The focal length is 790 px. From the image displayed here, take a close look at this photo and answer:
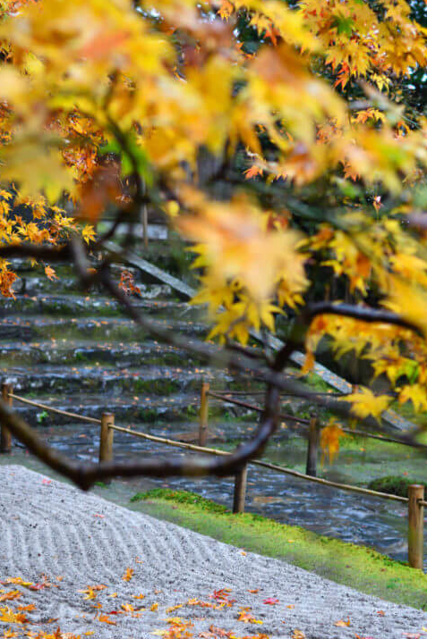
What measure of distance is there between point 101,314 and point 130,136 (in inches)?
523

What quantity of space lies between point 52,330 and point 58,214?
7.66m

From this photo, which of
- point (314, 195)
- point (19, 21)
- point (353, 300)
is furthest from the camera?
point (19, 21)

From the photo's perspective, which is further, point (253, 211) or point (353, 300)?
point (353, 300)

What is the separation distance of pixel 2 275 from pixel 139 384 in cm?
683

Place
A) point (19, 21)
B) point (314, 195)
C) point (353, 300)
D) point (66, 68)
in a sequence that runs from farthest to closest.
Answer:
point (19, 21) > point (353, 300) > point (314, 195) > point (66, 68)

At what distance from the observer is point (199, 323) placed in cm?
1459

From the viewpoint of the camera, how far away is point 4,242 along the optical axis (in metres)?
5.02

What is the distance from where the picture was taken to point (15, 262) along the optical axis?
14.7 meters

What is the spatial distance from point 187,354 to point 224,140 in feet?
41.0

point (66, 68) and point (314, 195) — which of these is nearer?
point (66, 68)

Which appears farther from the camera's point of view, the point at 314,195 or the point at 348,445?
the point at 348,445

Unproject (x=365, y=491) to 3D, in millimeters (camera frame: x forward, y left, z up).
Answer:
(5641, -1083, -1225)

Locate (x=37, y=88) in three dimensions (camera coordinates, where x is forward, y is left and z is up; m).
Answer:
(1.26, 0.28, 0.36)

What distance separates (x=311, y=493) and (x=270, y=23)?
563 centimetres

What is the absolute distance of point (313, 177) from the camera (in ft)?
4.90

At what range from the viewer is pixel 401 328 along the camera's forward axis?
1.69 meters

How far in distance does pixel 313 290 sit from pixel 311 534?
876cm

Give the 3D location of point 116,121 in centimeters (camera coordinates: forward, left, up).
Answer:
(138, 17, 34)

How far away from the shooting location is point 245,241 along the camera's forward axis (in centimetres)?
98

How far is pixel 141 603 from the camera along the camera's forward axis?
14.9ft

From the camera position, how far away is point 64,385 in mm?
11673

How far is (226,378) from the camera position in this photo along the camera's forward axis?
43.8 feet
